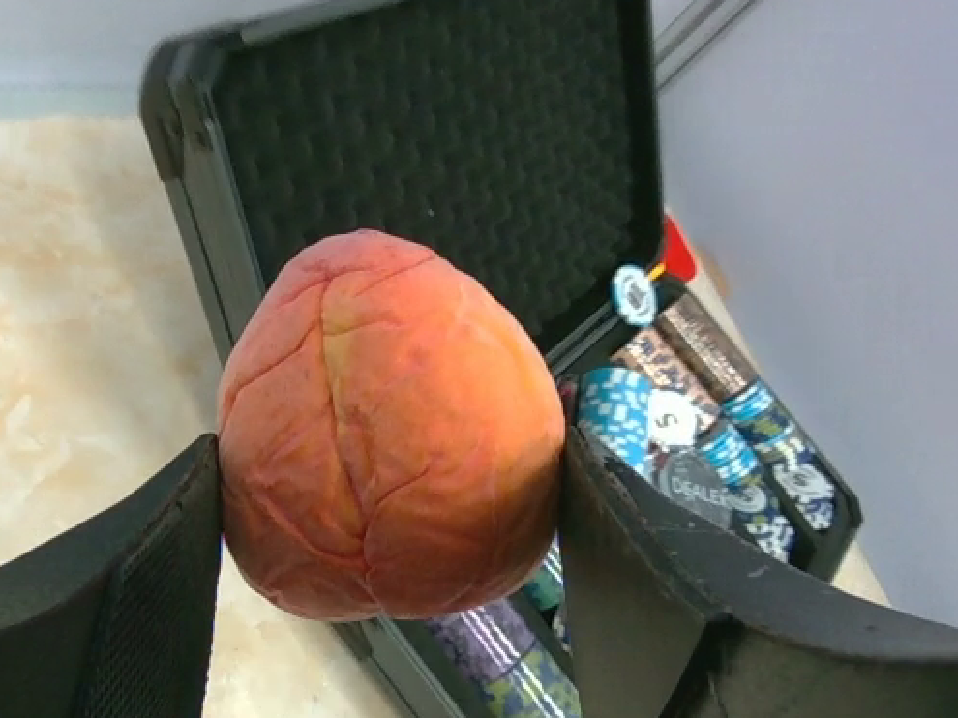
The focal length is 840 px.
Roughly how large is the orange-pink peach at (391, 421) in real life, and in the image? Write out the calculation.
True span ~ 6.2 cm
Edges: (391, 237), (391, 616)
Span in the image = 616 - 237 = 379 px
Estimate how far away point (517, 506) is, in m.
0.126
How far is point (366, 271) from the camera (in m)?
0.137
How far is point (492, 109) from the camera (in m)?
0.409
